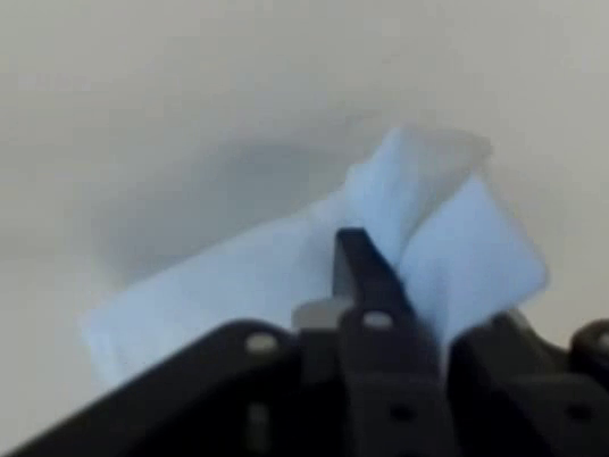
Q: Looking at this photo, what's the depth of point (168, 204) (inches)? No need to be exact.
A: around 8 inches
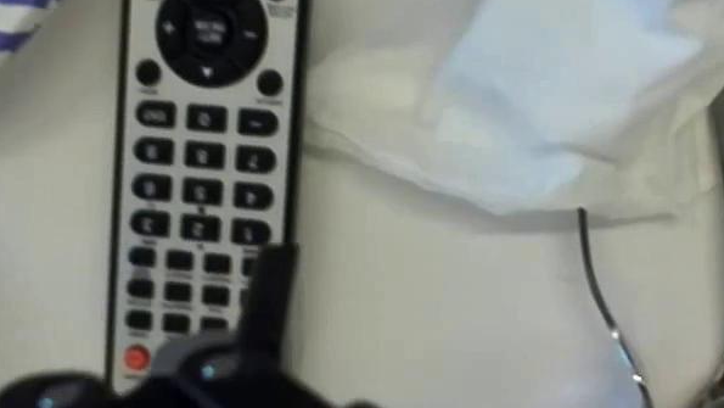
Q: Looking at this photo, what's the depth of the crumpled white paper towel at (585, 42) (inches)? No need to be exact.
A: around 9 inches
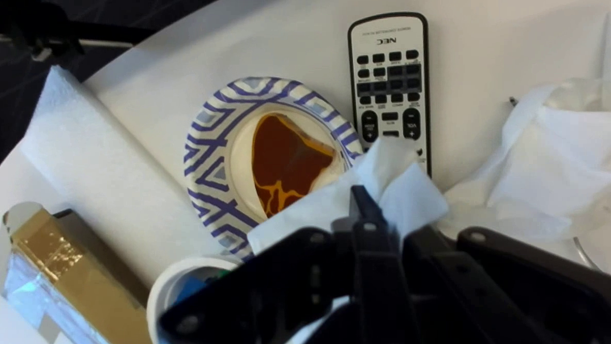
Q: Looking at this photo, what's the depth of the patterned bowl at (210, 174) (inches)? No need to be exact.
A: around 11 inches
